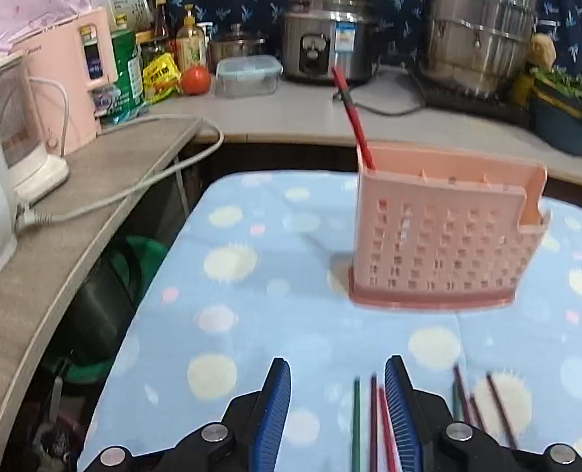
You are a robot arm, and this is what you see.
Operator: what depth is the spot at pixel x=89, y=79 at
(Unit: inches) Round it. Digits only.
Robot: 21
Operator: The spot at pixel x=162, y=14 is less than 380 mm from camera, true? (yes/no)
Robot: No.
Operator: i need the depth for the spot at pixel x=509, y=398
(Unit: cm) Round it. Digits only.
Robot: 24
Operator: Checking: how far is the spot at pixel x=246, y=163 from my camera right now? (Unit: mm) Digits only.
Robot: 682
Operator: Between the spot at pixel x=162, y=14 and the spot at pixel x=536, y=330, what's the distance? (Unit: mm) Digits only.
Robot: 1138
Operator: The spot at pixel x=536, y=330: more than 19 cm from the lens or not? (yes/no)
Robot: Yes.
